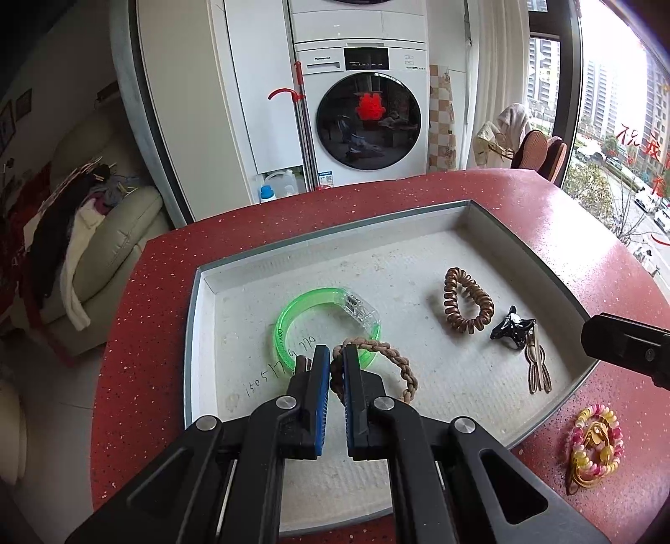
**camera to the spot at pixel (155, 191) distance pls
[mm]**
around 774 millimetres

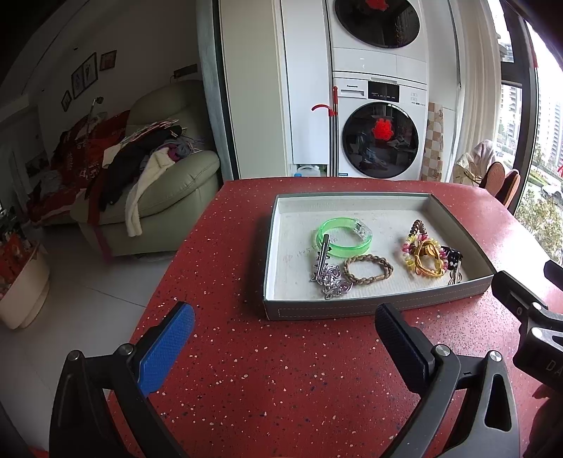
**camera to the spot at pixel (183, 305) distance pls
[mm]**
around 99 millimetres

